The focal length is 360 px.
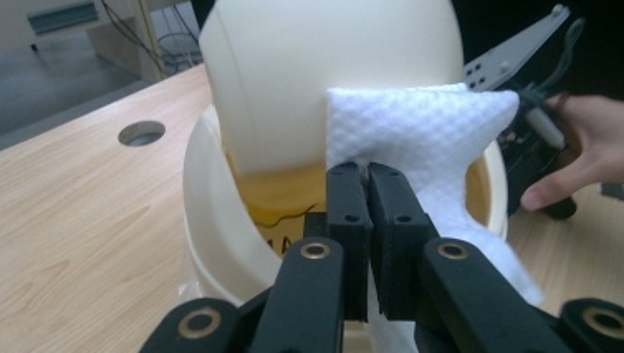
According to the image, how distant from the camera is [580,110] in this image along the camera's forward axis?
25.1 cm

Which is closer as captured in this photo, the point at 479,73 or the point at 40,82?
the point at 479,73

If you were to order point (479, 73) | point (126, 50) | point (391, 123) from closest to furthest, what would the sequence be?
point (391, 123) < point (479, 73) < point (126, 50)

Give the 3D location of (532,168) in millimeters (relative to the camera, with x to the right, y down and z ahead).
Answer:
(164, -6, 260)

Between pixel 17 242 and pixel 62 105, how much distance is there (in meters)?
1.564

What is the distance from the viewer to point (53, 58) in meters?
1.896

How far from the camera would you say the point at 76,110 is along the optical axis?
5.081 feet

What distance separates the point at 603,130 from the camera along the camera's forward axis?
0.239 meters

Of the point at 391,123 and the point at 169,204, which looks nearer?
the point at 391,123

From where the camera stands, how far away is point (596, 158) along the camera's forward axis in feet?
0.775

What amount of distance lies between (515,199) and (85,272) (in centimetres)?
34.0

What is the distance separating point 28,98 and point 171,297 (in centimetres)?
181.2

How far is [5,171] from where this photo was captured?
368 millimetres

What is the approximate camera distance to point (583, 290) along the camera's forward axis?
0.898ft

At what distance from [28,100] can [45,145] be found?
1.560 meters

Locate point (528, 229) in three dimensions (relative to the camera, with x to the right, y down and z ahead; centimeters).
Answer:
(19.8, 4.8, 31.9)

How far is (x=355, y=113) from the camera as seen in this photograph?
0.108 metres
